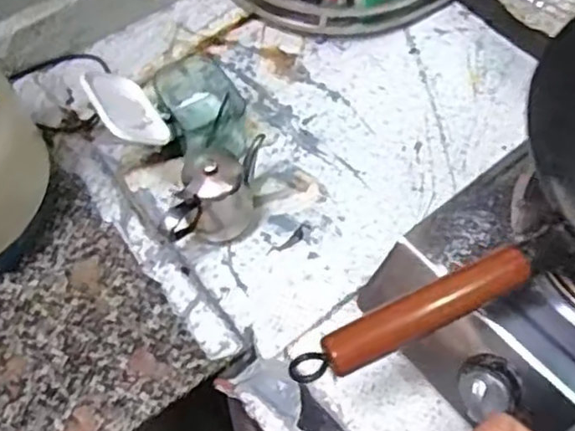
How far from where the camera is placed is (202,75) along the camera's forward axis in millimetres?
859

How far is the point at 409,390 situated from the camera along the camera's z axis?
649mm

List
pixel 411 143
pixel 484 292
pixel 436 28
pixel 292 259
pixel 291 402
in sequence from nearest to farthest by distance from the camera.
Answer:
pixel 484 292 → pixel 291 402 → pixel 292 259 → pixel 411 143 → pixel 436 28

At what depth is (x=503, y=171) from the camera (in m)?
0.65

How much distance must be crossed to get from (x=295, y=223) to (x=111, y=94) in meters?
0.25

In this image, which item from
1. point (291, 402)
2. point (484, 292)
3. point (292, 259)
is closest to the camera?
point (484, 292)

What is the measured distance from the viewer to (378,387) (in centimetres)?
64.8

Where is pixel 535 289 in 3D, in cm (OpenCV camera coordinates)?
(21.7, 6.6, 59.7)

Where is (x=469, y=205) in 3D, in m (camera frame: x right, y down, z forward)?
(0.168, -0.009, 0.631)

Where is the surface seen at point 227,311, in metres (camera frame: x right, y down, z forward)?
(-0.064, 0.101, 0.696)

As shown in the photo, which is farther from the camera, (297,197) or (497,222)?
(297,197)

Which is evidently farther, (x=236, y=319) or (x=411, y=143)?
(x=411, y=143)

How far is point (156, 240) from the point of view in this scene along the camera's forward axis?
728 mm

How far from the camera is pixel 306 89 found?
0.86 m

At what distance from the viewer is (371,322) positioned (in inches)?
17.83

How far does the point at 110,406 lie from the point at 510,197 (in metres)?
0.43

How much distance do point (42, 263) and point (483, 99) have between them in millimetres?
569

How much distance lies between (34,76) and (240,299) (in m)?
0.41

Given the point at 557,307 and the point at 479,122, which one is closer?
the point at 557,307

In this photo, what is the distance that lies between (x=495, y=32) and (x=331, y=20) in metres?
0.22

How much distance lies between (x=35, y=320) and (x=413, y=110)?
51.0 cm

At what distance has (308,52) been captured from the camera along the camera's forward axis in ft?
2.92

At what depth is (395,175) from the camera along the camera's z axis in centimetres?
79.3
